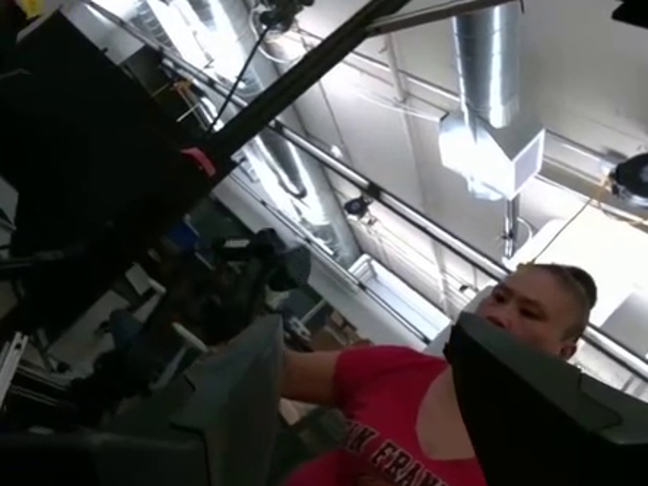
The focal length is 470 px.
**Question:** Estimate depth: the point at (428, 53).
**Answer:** 3.03 m

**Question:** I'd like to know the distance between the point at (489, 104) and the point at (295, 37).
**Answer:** 2.01 m

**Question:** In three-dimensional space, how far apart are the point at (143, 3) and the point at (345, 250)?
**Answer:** 3.32 m

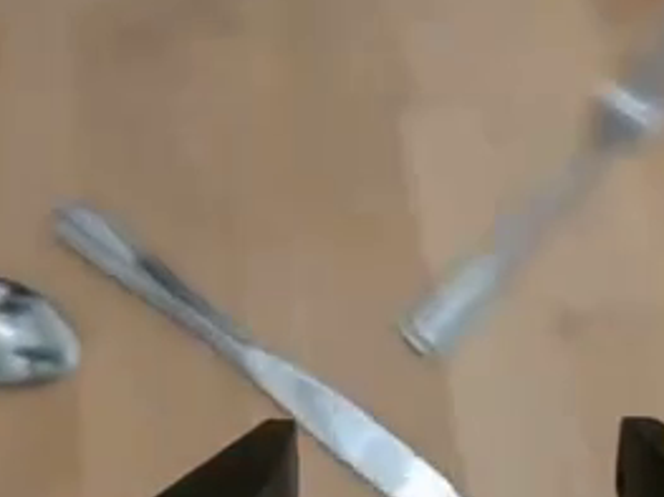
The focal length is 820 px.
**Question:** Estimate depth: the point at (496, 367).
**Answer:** 0.31 m

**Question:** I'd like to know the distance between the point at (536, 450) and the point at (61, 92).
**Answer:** 0.25 m

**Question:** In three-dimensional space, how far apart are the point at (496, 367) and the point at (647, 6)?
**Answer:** 0.19 m

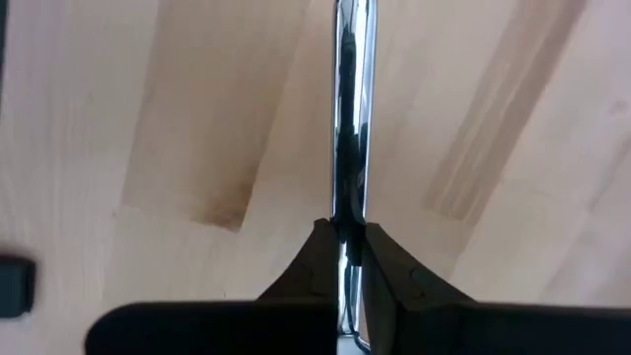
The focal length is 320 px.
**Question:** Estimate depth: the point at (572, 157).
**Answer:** 0.13 m

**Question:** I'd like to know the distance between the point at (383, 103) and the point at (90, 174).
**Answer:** 0.11 m

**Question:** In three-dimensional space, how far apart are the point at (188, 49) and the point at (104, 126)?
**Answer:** 0.04 m

